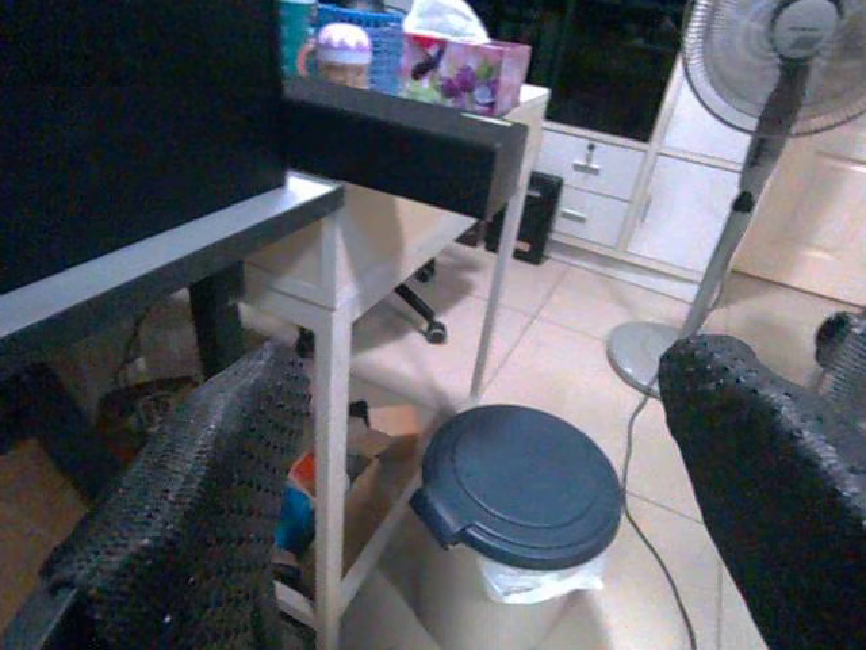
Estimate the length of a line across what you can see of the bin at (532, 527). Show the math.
Physical size: about 22.5 cm
Endpoints: (428, 527), (617, 527)
Size in pixels = 617 - 428 = 189 px
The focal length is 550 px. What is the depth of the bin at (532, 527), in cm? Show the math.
Depth = focal length * physical size / size in pixels = 550 * 22.5 / 189 = 65.5 cm
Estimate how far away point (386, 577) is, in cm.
87.4
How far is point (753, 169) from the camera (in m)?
1.151
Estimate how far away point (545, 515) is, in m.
0.650
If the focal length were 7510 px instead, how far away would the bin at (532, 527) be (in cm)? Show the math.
Depth = focal length * physical size / size in pixels = 7510 * 22.5 / 189 = 894.0 cm
